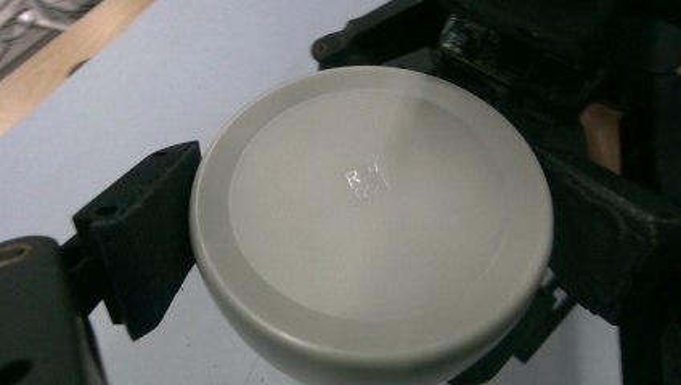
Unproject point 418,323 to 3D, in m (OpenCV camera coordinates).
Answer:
(0.014, 0.024, 0.063)

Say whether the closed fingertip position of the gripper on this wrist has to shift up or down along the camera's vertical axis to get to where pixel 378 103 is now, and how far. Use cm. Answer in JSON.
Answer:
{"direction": "up", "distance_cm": 1.9}

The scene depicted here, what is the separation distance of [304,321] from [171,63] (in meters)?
0.37

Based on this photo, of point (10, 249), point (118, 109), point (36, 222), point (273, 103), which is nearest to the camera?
point (10, 249)

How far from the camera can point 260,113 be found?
0.297 feet

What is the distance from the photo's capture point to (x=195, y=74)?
345mm

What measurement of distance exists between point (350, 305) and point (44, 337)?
4.6cm

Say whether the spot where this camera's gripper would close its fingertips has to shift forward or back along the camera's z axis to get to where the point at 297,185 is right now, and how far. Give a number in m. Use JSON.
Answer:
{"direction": "back", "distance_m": 0.027}

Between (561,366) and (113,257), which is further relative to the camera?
(561,366)

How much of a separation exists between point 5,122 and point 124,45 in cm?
13.4

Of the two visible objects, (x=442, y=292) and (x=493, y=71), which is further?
(x=493, y=71)

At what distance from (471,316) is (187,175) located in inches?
2.73

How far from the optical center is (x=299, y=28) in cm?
38.3

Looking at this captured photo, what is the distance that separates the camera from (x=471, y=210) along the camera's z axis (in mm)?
76

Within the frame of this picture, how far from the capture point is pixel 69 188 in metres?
0.28

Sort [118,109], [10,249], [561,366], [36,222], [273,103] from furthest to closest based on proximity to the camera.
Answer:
[118,109], [36,222], [561,366], [273,103], [10,249]

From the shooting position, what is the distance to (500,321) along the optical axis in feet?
0.21

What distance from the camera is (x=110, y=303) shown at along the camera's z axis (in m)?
0.07

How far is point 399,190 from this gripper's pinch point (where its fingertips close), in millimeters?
30

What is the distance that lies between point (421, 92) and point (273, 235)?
54mm

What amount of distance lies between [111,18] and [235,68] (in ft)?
0.67

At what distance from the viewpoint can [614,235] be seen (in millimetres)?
67

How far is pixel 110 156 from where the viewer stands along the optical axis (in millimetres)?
293

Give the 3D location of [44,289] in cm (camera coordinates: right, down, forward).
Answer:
(-4.7, 1.5, 5.5)

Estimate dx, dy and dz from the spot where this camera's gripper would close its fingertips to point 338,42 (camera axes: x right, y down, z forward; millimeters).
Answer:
(-6, -55, 30)

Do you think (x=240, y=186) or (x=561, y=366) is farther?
(x=561, y=366)

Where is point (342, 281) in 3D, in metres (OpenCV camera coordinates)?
(0.000, 0.017, 0.069)
